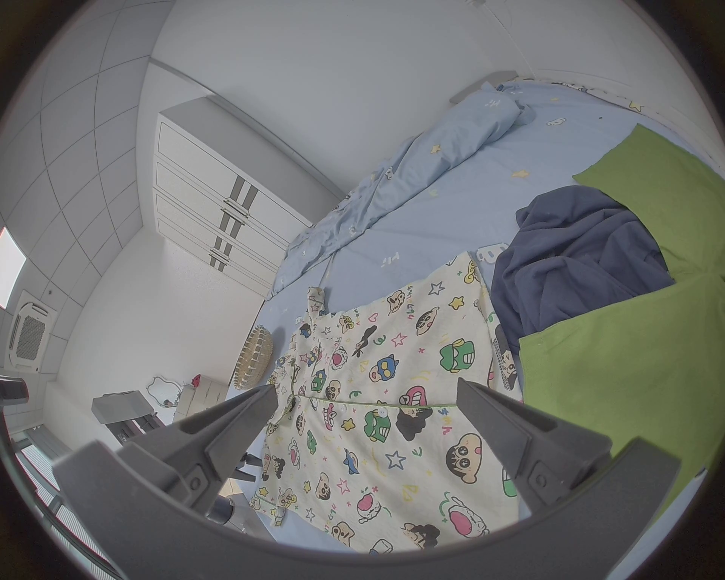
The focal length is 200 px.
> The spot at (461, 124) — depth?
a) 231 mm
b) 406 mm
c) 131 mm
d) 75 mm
b
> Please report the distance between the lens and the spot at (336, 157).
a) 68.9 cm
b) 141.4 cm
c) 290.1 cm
b
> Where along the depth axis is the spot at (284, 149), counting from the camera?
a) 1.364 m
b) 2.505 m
a
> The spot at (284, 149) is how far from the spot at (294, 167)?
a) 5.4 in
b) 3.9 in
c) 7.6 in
c
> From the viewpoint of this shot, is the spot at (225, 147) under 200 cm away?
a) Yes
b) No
a
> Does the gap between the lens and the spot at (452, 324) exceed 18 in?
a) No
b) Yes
a
